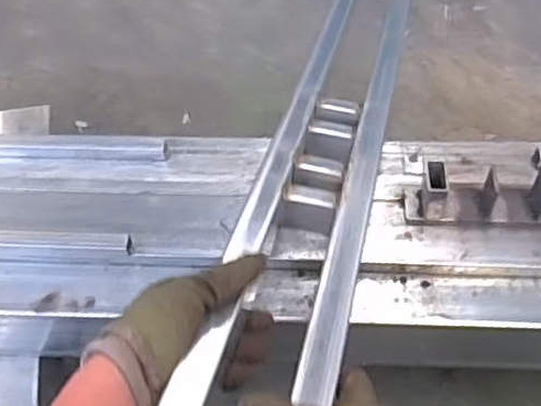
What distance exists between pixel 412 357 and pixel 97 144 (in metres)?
0.421

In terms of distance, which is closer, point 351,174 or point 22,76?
point 351,174

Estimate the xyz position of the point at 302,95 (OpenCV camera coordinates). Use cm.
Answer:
(3.6, -11.9, 75.2)

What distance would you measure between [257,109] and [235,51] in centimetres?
15.4

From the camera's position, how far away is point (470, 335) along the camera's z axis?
75.1 cm

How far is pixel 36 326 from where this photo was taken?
0.784m

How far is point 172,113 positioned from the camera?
3.914 ft

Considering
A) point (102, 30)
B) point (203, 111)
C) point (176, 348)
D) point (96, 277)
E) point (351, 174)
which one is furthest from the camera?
point (102, 30)

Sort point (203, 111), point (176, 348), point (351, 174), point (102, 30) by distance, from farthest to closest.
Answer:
point (102, 30), point (203, 111), point (351, 174), point (176, 348)

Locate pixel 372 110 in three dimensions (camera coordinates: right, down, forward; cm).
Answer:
(11.2, -10.1, 74.4)

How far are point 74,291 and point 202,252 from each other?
140 mm

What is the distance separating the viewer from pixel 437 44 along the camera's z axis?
125.3cm

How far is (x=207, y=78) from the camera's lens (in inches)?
48.68

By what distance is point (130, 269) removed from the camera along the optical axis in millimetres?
709

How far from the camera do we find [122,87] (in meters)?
1.239

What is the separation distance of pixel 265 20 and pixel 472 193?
703 millimetres

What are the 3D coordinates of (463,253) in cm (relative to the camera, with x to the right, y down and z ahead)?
(19.8, 5.2, 69.5)

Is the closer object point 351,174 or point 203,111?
point 351,174

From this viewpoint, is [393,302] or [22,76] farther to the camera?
[22,76]

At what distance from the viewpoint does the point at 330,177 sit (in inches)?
25.71

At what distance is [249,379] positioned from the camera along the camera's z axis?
20.62 inches

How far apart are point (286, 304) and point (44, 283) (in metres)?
0.254

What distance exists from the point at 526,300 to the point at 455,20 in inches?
29.42
